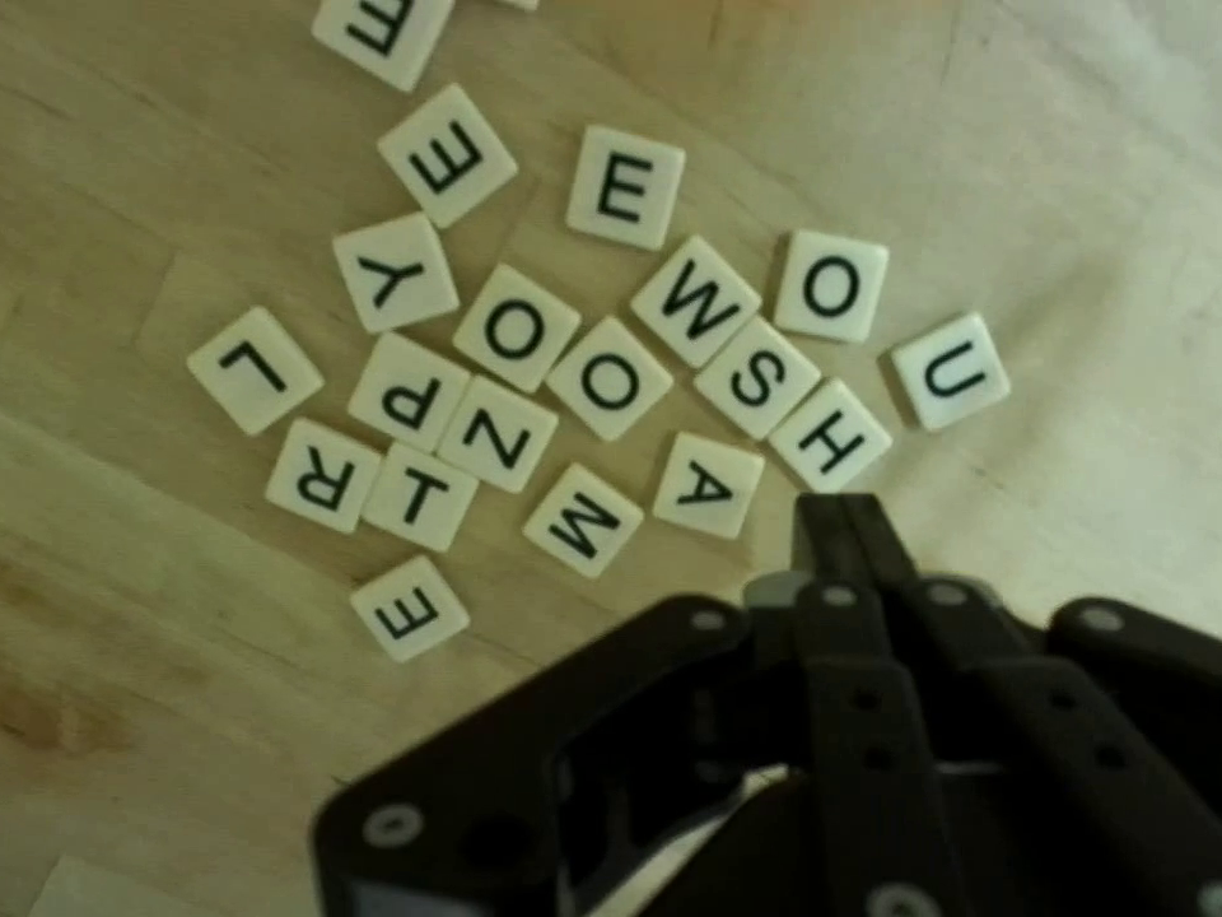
Quick check: width of the tile at (252, 367)?

19 millimeters

distance from camera to the tile at (252, 367)?

179 millimeters

